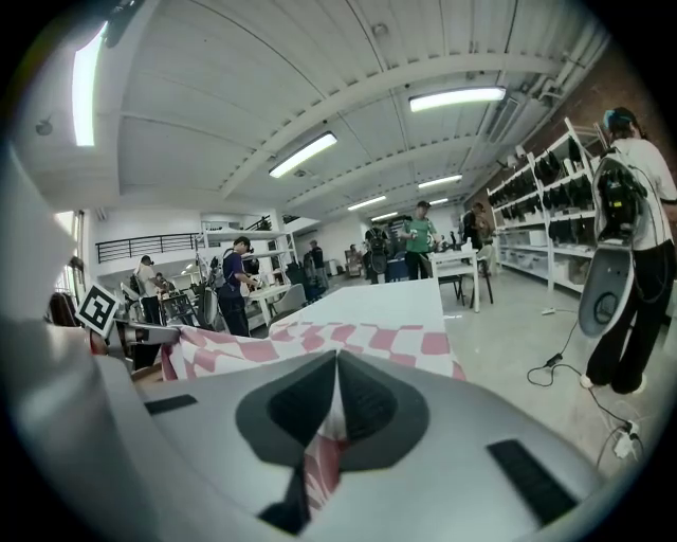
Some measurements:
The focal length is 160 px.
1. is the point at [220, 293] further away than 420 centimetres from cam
No.
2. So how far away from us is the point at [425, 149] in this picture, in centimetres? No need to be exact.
Approximately 253 centimetres.
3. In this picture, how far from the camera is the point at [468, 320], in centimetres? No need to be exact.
I'd estimate 153 centimetres.
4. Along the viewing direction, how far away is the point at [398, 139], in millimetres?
Somewhere near 2299 millimetres.
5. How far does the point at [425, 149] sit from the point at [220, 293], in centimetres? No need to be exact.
I'd say 432 centimetres.
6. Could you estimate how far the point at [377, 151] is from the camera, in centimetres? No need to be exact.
Roughly 265 centimetres from the viewpoint.
